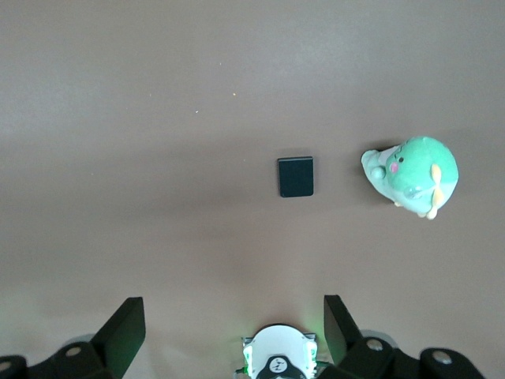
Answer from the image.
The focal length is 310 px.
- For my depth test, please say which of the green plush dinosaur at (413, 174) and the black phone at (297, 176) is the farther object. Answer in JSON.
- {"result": "black phone"}
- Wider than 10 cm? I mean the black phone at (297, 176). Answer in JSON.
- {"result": false}
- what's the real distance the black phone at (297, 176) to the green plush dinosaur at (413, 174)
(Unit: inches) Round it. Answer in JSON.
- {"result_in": 9}
